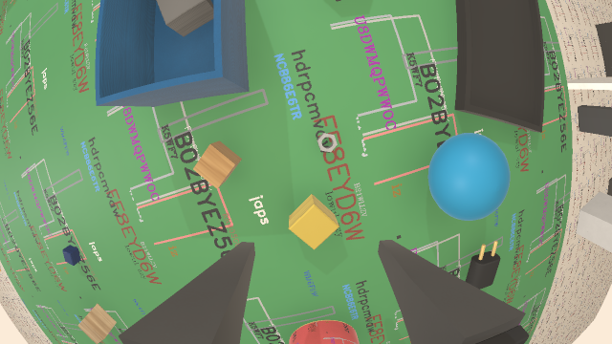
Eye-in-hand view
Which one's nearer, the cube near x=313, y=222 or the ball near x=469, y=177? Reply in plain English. The ball is closest.
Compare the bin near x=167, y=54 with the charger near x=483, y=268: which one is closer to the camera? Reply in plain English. Should be the bin.
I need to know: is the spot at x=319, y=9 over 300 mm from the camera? No.
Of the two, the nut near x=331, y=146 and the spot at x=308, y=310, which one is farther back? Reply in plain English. the spot at x=308, y=310
